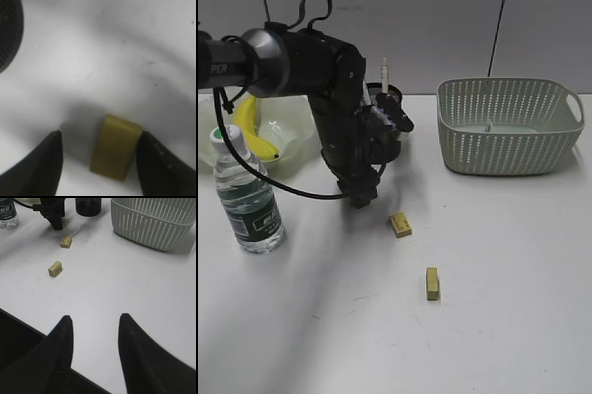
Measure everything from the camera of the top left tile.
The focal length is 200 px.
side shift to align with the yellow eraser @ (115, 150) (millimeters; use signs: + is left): -9
